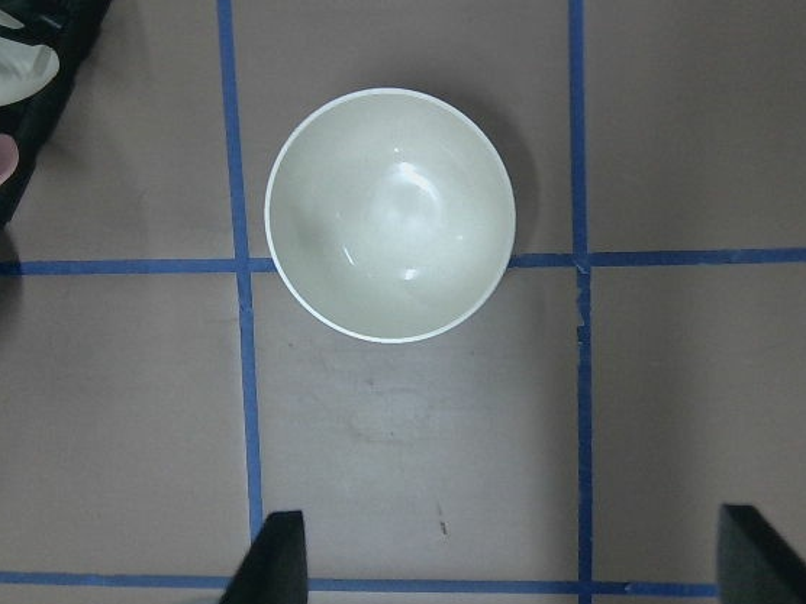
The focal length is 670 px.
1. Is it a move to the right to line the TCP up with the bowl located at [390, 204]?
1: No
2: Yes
1
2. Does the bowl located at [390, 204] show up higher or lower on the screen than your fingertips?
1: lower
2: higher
2
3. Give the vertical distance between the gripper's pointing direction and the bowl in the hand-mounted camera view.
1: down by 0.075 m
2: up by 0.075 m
2
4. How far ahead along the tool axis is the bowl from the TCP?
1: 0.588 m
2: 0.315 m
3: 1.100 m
2
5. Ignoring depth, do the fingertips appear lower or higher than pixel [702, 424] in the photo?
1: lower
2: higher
1
